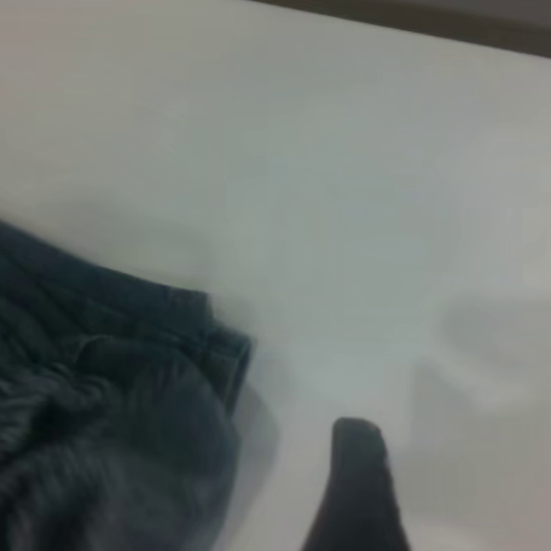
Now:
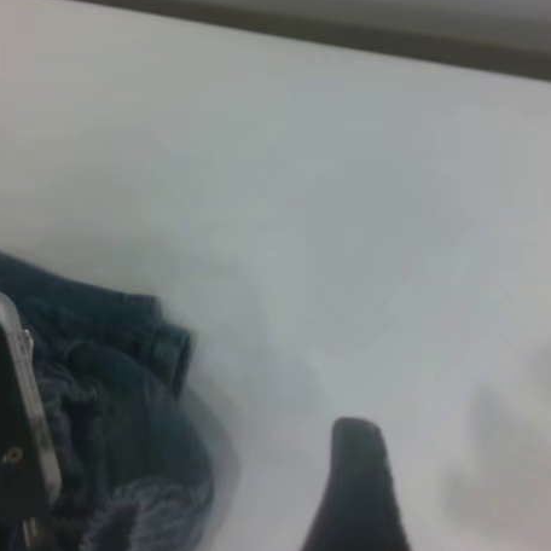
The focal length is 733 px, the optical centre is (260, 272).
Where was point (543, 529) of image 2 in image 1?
[437, 528]
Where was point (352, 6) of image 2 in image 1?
out of view
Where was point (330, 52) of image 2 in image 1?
out of view
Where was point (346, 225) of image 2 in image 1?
[226, 196]
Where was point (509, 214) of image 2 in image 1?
[403, 183]
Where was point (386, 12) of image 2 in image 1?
out of view
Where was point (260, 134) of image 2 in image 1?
[129, 91]
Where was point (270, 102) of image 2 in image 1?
[140, 54]
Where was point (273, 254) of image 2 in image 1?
[145, 229]
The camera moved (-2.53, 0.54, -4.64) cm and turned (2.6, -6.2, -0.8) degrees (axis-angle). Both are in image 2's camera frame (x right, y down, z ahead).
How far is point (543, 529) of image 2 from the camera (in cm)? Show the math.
Match in image 1: (437, 528)
Lens distortion: small
Corrected for the turn = (437, 528) rotated by (-2.6, 6.2, 0.8) degrees = (523, 578)
Shift in y = 578 - 529 = 49 px
Pixels from centre = 578 - 272 = 306 px
Depth = (focal length * move down - pixels from centre * move ahead) / shift = (733 * 0.54 - 306 * (-4.64)) / 49 = (395.82 - (-1419.84)) / 49 = 1815.66 / 49 = 37.1 cm
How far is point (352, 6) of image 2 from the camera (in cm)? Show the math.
Match in image 1: out of view, so can't triangulate
Estimated depth ≈ 48.1 cm
